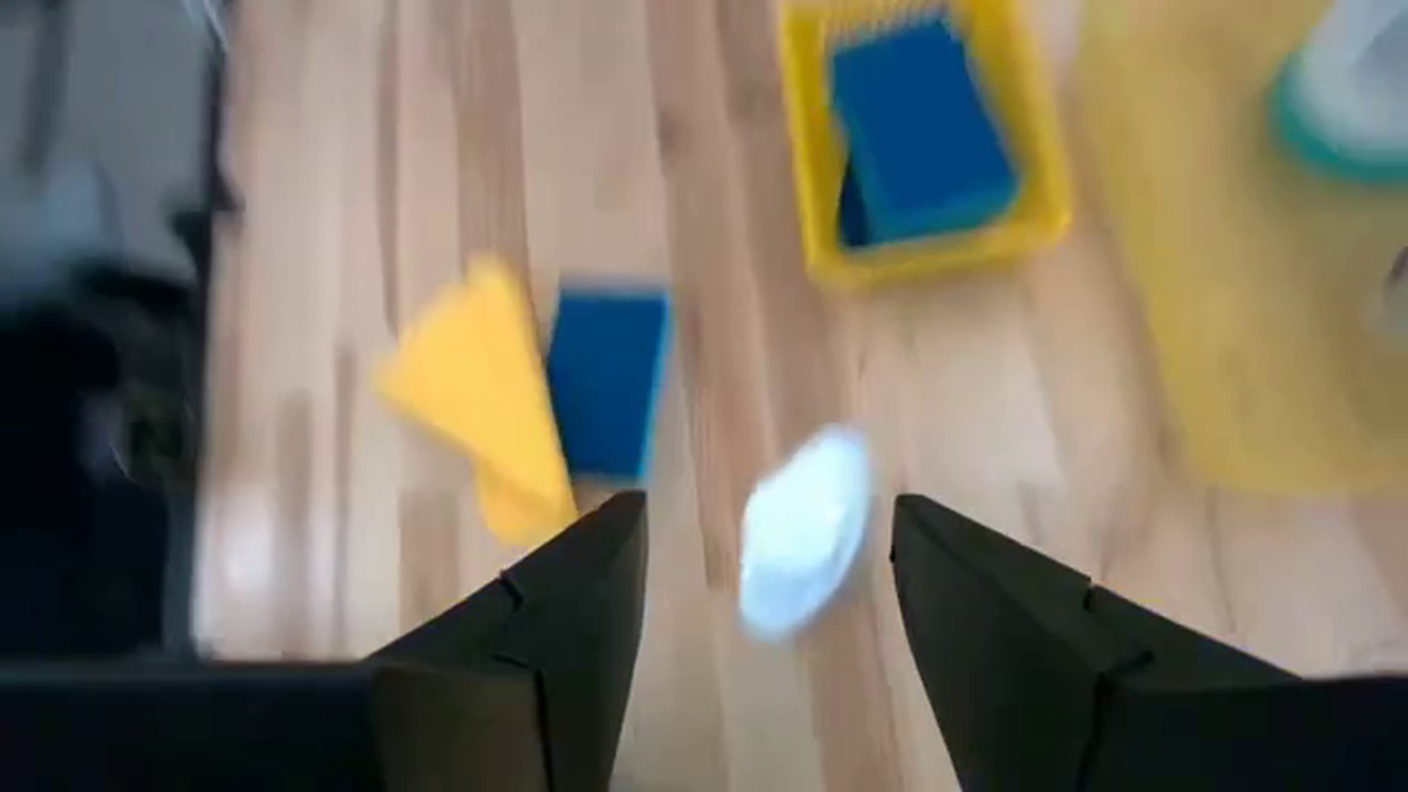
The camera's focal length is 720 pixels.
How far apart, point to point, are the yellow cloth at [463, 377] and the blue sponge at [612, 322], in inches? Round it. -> 4 inches.
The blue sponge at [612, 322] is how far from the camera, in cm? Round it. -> 39 centimeters.
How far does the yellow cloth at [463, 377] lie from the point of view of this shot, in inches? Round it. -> 16 inches.
